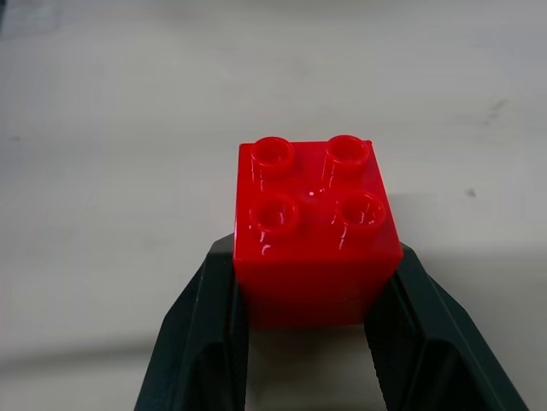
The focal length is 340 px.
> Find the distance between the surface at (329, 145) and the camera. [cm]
~7.4 centimetres
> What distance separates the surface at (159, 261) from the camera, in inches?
~4.1 inches
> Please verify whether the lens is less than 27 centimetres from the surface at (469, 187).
Yes
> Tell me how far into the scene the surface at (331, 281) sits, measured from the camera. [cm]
~6.8 centimetres
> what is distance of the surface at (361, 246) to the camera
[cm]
~6.4 centimetres
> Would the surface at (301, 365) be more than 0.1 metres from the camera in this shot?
No
